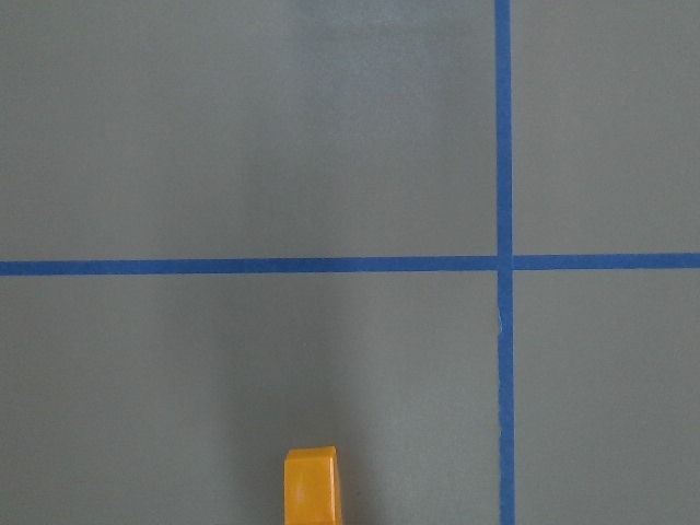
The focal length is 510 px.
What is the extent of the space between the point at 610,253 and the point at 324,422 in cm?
22.0

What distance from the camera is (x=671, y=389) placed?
1.080ft

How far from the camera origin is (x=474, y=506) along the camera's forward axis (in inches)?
13.19

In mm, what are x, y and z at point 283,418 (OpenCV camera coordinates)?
(-46, 106, 341)

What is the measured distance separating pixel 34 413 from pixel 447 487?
11.29 inches

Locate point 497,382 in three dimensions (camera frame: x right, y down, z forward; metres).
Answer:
(0.096, 0.080, 0.334)

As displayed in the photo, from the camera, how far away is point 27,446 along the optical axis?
349 mm

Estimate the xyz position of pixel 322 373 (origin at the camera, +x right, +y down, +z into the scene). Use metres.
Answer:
(-0.020, 0.076, 0.340)

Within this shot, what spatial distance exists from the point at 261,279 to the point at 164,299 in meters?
0.068

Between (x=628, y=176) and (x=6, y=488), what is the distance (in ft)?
1.551

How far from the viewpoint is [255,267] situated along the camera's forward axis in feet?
1.120

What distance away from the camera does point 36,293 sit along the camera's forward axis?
0.348m

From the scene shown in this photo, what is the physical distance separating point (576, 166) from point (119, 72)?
314 mm

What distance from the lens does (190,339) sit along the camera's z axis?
13.53 inches

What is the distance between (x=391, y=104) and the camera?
0.337m

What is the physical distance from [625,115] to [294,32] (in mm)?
225

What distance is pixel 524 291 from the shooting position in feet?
1.094

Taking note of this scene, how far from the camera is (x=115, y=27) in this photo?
345mm
